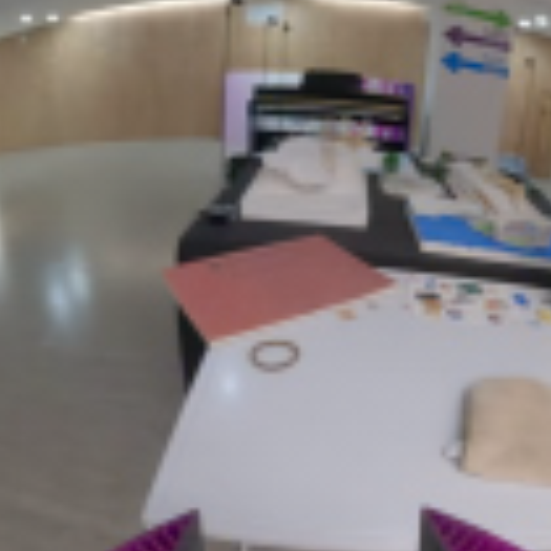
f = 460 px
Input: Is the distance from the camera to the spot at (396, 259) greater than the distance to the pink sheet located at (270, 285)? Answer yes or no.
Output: Yes
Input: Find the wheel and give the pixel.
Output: Not found
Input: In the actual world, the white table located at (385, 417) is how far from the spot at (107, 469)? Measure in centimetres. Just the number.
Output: 117.2
